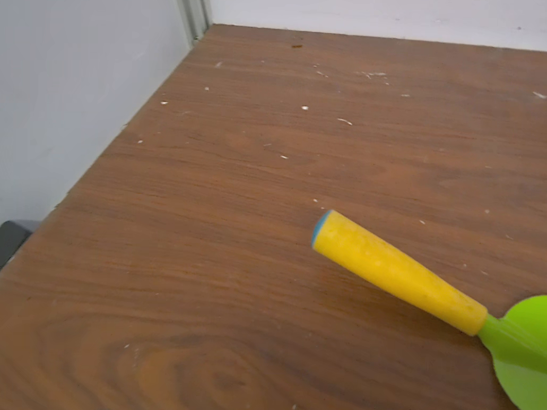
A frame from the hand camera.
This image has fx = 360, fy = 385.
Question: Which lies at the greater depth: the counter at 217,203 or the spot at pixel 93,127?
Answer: the spot at pixel 93,127

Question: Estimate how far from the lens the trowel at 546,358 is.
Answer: 18.5 cm

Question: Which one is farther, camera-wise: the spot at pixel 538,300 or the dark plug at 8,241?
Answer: the dark plug at 8,241

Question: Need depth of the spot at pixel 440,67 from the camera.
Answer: 39.5 cm

